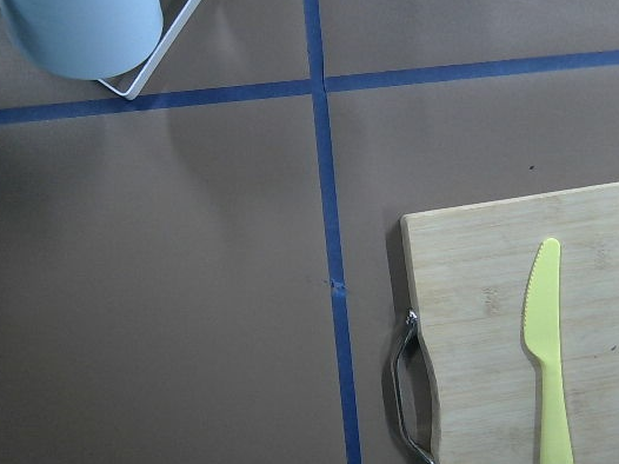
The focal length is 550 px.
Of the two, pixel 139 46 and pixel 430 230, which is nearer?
pixel 139 46

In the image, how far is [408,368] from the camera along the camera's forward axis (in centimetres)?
36.8

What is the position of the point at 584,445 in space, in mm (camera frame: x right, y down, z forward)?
(183, 143, 362)

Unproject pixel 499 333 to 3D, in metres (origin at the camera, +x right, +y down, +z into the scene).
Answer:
(0.124, 0.067, 0.358)

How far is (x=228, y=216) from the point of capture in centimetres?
36.4

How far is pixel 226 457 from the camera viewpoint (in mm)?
365

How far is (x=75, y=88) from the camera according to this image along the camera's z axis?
0.360 meters

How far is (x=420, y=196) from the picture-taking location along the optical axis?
1.205ft

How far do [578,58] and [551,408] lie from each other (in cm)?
23.2

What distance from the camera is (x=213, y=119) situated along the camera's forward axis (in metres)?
0.363

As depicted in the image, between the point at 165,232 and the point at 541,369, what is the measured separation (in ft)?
0.867

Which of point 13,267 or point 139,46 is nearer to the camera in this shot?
point 139,46

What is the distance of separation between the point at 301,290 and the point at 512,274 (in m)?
0.138

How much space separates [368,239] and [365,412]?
11.7 cm

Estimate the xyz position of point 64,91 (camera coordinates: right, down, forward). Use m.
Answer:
(-0.161, -0.092, 0.360)

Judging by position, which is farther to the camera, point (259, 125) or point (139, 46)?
point (259, 125)

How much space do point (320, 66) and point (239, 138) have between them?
71mm

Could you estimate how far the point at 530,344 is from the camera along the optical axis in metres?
0.358

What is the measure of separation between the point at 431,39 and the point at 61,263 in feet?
0.936

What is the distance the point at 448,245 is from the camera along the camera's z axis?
356 mm

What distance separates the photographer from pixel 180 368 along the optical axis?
36.4cm
